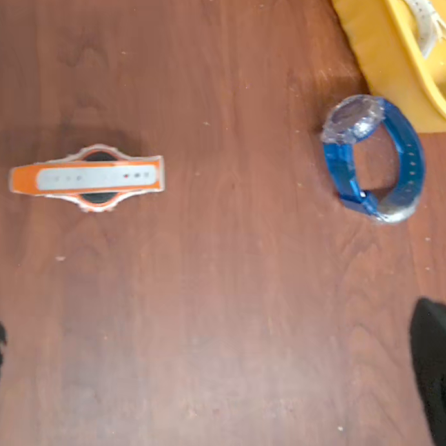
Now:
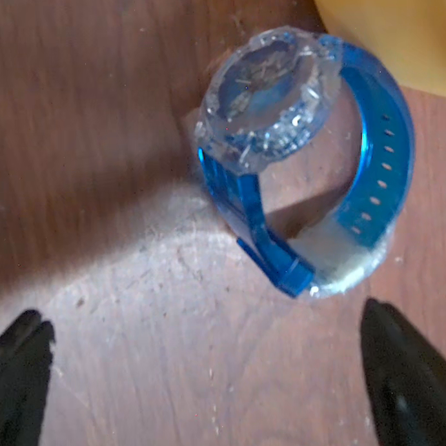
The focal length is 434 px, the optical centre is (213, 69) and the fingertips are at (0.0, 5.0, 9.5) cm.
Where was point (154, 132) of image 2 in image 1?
[302, 139]
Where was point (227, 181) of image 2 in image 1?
[338, 155]
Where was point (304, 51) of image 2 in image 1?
[366, 99]
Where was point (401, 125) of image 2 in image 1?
[416, 144]
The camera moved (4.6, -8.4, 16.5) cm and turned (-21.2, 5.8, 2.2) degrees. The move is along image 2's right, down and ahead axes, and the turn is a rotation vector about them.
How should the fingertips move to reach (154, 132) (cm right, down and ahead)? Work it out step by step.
In image 1: (302, 139)
Lens distortion: small
Corrected for the turn = (302, 139) rotated by (21.2, -5.8, -2.2) degrees = (257, -26)
Parallax in y = -26 − 132 = -158 px
Pixels from centre = -26 − 69 = -95 px
Depth = (focal length × move down − pixels from centre × move ahead) ÷ parallax = (434 × (-8.4) − (-95) × 16.5) ÷ (-158) = (-3645.6 − (-1567.5)) ÷ (-158) = -2078.1 ÷ (-158) = 13.2 cm
Right of the camera = (x − centre x) × depth ÷ focal length = (154 − 213) × 13.2 ÷ 434 = -1.8 cm
Down from the camera = (y − centre y) × depth ÷ focal length = (132 − 69) × 13.2 ÷ 434 = 1.9 cm
Offset = (right, down, depth) − fingertips = (-1.8, 1.9, 13.2) − (0.0, 5.0, 9.5) = (-1.8, -3.1, 3.7) cm
Would the fingertips close on that exact spot? no
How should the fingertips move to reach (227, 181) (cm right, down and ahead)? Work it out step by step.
In image 1: (338, 155)
Lens distortion: small
Corrected for the turn = (338, 155) rotated by (21.2, -5.8, -2.2) degrees = (291, -12)
Parallax in y = -12 − 181 = -193 px
Pixels from centre = -12 − 69 = -81 px
Depth = (focal length × move down − pixels from centre × move ahead) ÷ parallax = (434 × (-8.4) − (-81) × 16.5) ÷ (-193) = (-3645.6 − (-1336.5)) ÷ (-193) = -2309.1 ÷ (-193) = 12.0 cm
Right of the camera ≈ 0.4 cm
Down from the camera ≈ 2.9 cm
Offset = (right, down, depth) − fingertips = (0.4, 2.9, 12.0) − (0.0, 5.0, 9.5) = (0.4, -2.1, 2.5) cm
Would the fingertips close on that exact spot? no
